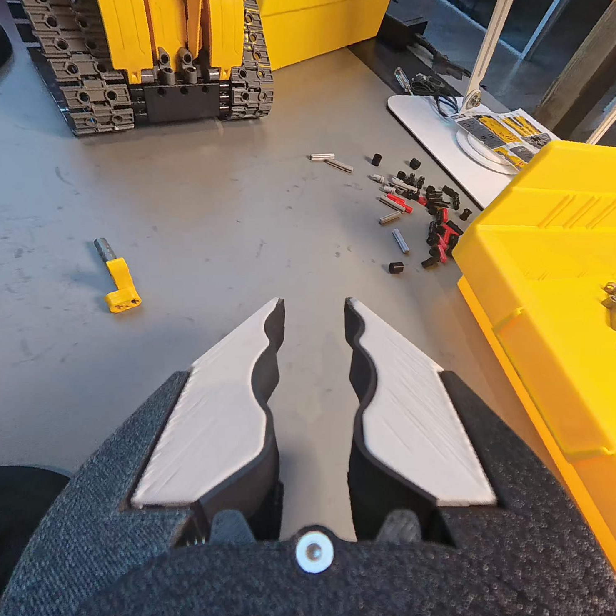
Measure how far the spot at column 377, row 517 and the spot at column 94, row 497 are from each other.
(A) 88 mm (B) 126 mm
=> (B) 126 mm
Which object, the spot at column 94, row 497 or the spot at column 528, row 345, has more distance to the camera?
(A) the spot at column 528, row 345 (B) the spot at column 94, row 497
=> (A) the spot at column 528, row 345
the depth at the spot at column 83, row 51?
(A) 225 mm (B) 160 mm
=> (A) 225 mm
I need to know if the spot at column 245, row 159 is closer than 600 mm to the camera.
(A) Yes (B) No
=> (A) Yes
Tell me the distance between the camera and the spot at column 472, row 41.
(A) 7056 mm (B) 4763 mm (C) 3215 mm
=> (C) 3215 mm
